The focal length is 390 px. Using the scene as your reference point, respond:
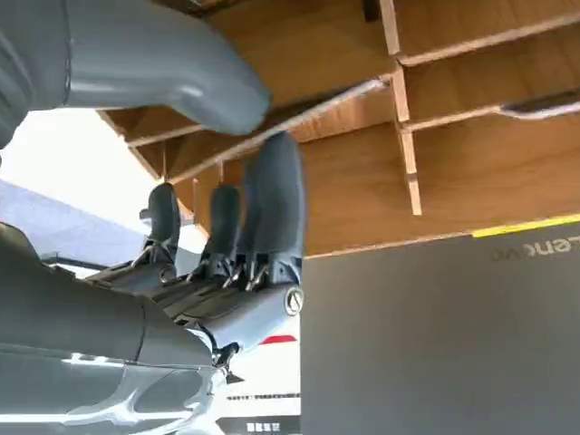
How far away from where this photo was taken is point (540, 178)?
0.575 ft

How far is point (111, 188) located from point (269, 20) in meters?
0.342

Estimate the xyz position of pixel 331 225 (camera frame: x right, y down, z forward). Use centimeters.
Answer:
(2.0, 0.4, 19.7)

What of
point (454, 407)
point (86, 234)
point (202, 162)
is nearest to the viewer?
point (202, 162)

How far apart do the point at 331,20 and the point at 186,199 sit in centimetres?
10.1

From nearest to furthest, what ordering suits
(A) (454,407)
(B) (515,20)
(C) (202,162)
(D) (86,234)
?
(B) (515,20) → (C) (202,162) → (A) (454,407) → (D) (86,234)

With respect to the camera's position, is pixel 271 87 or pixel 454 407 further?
pixel 454 407

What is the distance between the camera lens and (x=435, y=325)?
0.947ft

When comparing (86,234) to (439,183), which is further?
(86,234)

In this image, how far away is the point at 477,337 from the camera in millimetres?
275

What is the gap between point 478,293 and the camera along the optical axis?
0.950 feet

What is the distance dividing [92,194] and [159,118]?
33.3 cm

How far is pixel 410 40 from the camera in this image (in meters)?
0.124

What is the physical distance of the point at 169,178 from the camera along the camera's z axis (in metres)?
0.170

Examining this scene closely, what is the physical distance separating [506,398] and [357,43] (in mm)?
238

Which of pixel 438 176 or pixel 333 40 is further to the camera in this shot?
pixel 438 176

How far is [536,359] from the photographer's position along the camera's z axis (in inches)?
10.07

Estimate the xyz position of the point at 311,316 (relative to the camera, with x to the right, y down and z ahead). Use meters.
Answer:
(0.017, 0.083, 0.328)

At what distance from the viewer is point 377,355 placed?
0.292 m

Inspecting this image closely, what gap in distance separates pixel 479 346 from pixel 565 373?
0.156 ft

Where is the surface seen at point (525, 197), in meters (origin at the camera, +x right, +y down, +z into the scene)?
(0.101, -0.009, 0.175)

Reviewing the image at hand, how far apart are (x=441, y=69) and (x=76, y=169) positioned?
0.348 meters

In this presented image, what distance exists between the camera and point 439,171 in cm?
19.0
